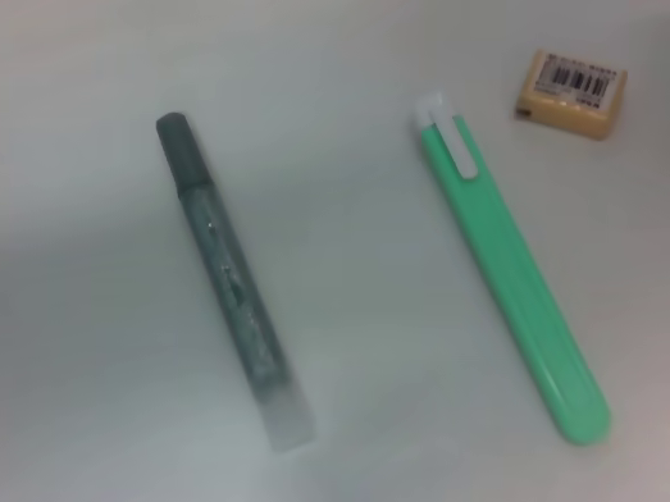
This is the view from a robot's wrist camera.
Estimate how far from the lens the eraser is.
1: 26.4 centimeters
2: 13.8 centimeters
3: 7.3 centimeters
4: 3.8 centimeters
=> 1
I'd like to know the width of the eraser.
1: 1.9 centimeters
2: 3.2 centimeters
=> 2
